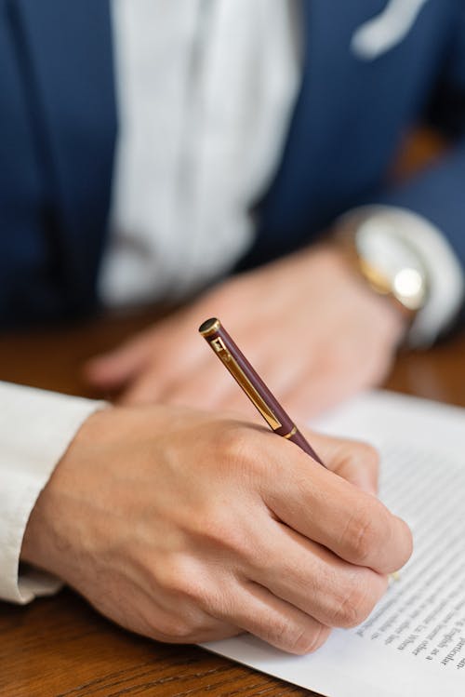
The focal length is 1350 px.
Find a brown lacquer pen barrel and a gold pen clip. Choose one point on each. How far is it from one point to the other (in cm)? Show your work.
Brown lacquer pen barrel: at (253, 384), depth ~ 41.1 cm
Gold pen clip: at (245, 382), depth ~ 41.0 cm
Offset across the image ~ 0.3 cm
Depth offset = 41.1 - 41.0 = 0.1 cm
Distance = sqrt(offset across the image**2 + depth offset**2) = sqrt(0.3**2 + 0.1**2) = 0.3 cm
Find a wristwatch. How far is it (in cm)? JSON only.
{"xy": [385, 260], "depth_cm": 68.1}
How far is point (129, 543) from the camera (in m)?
0.430
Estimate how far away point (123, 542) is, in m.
0.431
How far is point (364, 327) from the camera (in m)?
0.654
